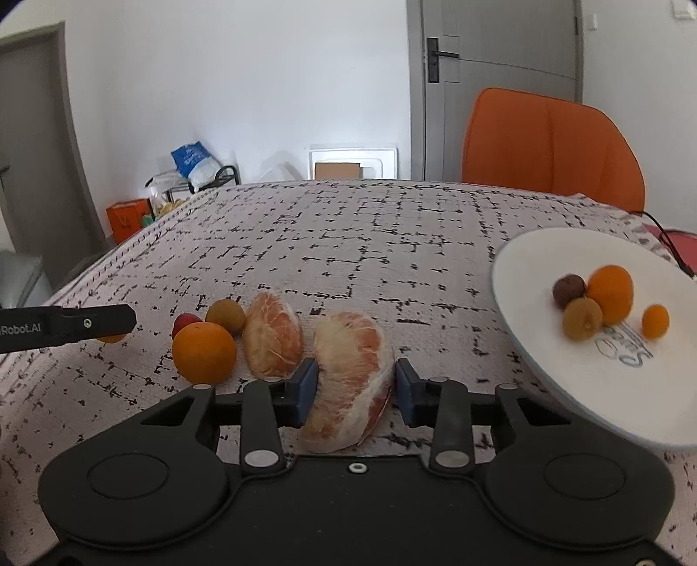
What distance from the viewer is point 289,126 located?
1.561m

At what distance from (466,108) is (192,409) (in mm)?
1636

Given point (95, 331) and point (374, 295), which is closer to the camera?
point (95, 331)

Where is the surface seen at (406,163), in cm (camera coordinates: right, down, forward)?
(24.5, -63.5, 155.9)

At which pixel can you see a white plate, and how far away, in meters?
(544,252), 0.214 meters

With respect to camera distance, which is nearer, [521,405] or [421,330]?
[521,405]

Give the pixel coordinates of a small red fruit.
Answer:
[185,322]

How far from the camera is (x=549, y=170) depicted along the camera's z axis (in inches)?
23.76

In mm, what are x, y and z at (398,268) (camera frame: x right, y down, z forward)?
(31, -15, 250)

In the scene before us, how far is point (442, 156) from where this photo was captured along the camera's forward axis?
148.8 cm

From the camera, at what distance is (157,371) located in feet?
0.583

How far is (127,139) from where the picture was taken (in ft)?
5.592

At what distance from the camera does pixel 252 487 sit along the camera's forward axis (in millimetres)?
48

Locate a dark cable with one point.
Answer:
(684,267)

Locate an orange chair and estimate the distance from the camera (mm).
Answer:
(549, 148), 589 mm

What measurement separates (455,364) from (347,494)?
13.8cm

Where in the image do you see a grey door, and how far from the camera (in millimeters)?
(512, 40), 1066 millimeters

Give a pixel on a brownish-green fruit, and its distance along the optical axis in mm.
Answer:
[225, 315], 192 mm

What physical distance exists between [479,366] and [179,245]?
1.063 ft

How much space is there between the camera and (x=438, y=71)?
1249mm

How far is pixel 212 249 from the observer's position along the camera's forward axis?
30.1 cm

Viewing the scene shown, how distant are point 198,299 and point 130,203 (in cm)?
234.4

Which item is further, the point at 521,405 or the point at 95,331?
the point at 95,331
